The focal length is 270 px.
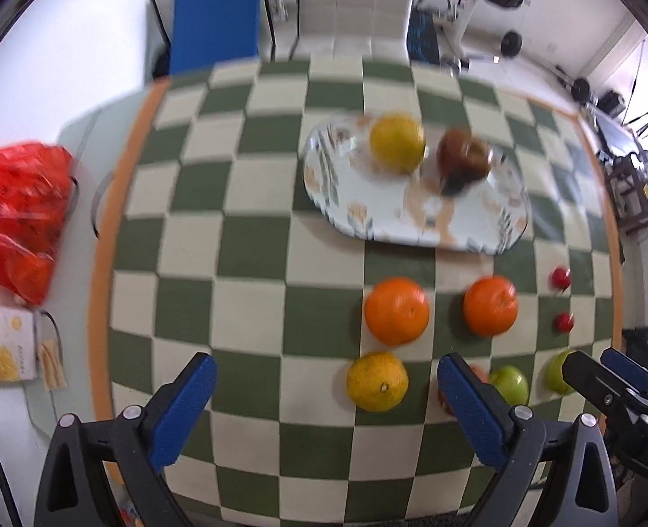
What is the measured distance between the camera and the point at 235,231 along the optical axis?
287mm

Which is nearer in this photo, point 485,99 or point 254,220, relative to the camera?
point 254,220

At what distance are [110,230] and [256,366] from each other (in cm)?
27.8

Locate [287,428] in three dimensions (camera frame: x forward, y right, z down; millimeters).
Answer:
(247, -39, 174)

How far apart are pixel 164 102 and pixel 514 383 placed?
61.8 cm

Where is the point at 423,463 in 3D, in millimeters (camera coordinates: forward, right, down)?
(235, 117, 230)

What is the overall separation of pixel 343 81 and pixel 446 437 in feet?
1.590

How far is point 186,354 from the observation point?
0.261 m

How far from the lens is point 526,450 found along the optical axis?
0.148 feet

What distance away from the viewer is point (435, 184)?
28.8 cm

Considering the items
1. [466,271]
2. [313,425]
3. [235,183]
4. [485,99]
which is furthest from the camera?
[485,99]

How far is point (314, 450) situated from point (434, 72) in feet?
1.838

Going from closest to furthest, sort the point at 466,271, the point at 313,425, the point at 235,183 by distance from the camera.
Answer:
the point at 313,425
the point at 466,271
the point at 235,183

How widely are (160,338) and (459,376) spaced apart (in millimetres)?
303

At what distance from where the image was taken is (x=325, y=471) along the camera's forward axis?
0.775 feet

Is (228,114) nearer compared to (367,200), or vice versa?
(367,200)

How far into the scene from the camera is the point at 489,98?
0.330 metres

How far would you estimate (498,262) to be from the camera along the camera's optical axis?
0.914 ft

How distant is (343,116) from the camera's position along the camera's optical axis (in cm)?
28.3

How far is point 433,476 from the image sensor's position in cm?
23.1

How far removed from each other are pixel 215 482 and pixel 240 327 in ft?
0.682

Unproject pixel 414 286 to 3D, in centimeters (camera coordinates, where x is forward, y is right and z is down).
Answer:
(23.7, 8.2, 2.0)

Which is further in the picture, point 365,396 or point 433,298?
point 433,298
